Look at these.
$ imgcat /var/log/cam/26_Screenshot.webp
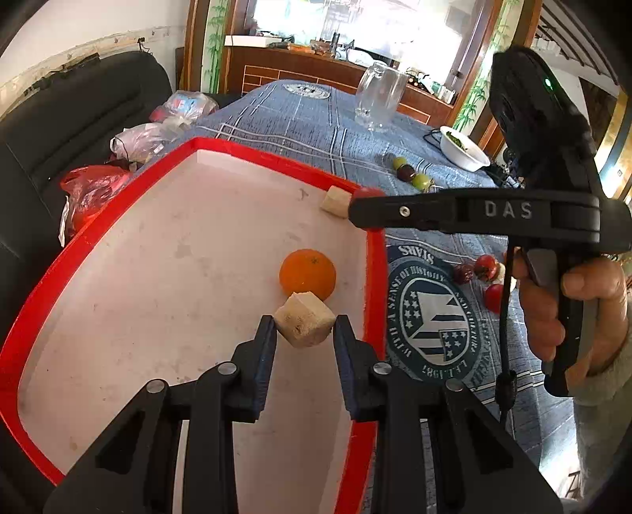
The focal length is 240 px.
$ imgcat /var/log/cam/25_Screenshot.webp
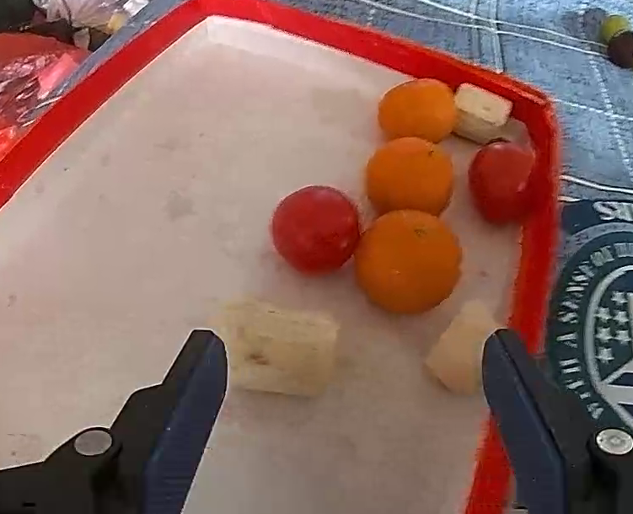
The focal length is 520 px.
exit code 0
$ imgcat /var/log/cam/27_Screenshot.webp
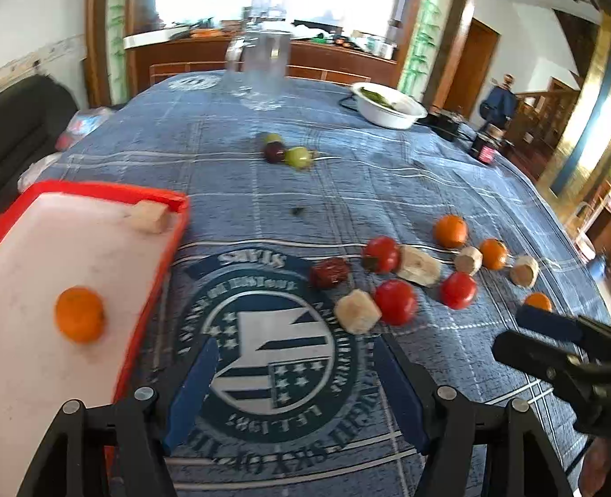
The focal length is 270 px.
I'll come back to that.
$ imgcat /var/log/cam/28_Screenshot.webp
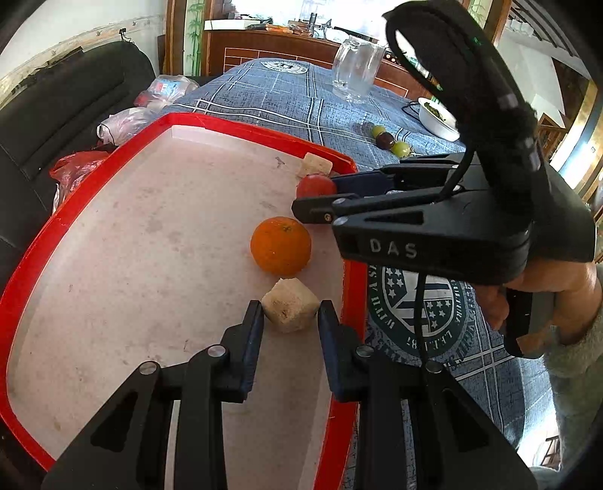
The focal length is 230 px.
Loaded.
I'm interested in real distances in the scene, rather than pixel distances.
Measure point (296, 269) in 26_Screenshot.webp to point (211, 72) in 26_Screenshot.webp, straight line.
Estimated: 1556mm.
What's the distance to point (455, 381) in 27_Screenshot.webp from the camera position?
About 157mm.
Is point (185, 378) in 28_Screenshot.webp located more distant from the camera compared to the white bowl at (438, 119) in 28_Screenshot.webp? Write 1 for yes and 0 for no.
0
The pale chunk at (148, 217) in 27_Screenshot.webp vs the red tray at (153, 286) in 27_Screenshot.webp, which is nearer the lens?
Looks like the red tray.
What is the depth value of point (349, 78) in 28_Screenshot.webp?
364mm.
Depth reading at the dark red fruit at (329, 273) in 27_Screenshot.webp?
Estimated at 189mm.
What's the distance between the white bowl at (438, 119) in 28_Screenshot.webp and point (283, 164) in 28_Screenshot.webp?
Around 414mm.
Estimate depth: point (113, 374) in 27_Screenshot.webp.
Around 117mm.
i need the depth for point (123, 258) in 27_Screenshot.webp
I'd estimate 175mm.
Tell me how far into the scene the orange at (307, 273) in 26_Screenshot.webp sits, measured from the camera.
Around 142mm.
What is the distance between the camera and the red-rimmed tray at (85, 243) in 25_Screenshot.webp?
187mm from the camera.
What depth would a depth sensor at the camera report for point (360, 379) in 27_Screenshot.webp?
Looks like 154mm.
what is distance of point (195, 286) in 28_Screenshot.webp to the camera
Estimated at 126mm.
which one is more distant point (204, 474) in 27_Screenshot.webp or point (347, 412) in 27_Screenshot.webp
Point (347, 412) in 27_Screenshot.webp is farther.
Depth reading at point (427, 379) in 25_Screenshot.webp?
The depth is 167mm.
